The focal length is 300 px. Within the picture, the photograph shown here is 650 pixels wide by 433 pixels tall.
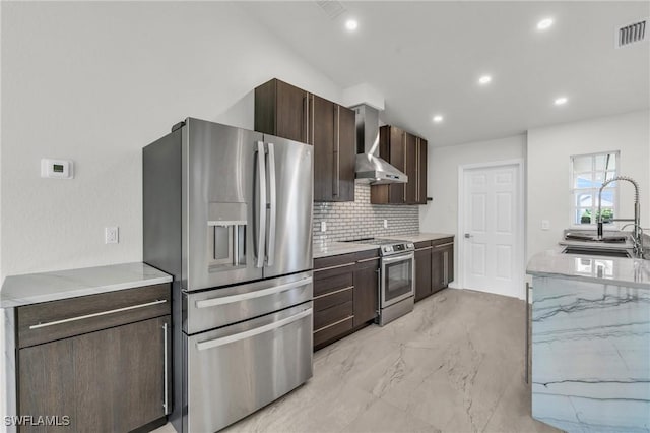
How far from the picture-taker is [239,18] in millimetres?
2943

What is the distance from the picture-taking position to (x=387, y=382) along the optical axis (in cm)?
236

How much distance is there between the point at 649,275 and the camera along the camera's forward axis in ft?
5.28

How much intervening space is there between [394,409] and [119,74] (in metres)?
3.13

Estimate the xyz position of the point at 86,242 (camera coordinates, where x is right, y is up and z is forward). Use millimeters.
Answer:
(-1669, -181, 2070)

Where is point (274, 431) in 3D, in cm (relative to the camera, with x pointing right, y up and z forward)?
(-31, -134, 184)

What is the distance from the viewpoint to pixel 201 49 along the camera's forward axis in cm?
268

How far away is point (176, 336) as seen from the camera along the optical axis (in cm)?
181

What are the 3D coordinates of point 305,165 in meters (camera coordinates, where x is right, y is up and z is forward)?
(-0.15, 0.40, 2.29)

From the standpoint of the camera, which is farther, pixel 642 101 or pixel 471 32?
pixel 642 101

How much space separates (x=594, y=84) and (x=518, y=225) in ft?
6.86

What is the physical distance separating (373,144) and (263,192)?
8.22 feet

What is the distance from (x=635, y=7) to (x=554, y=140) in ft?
6.58

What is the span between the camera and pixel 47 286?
1.58 meters

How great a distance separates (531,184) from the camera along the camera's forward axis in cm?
440

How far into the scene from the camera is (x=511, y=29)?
2830 millimetres

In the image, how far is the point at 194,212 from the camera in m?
1.70

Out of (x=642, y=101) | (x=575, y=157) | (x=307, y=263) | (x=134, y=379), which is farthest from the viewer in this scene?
(x=575, y=157)

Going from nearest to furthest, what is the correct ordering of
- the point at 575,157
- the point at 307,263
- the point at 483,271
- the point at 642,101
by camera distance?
the point at 307,263, the point at 642,101, the point at 575,157, the point at 483,271

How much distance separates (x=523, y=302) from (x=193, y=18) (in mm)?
5435

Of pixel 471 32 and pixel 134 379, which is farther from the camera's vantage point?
pixel 471 32

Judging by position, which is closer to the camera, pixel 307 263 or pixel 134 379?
pixel 134 379

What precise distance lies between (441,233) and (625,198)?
95.8 inches
